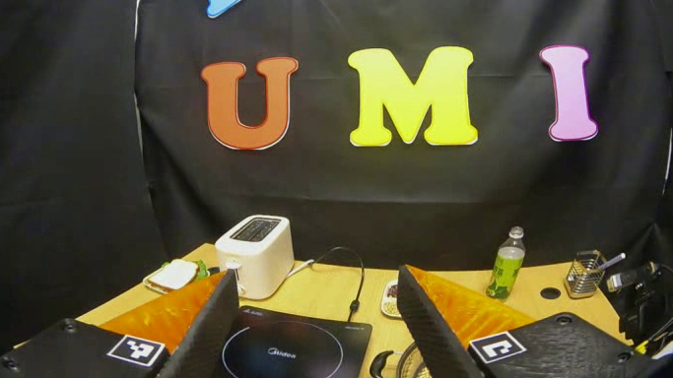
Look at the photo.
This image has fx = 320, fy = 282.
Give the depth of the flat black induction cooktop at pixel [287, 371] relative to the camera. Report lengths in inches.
16.2 in.
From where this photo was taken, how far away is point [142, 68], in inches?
34.0 in.
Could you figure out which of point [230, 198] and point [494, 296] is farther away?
Point [230, 198].
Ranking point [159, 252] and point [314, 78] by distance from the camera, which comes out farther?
Point [159, 252].
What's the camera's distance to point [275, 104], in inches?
31.9 in.
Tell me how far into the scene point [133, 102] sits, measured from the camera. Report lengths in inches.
33.7 in.
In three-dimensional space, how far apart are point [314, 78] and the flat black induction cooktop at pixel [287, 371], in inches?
29.4 in.
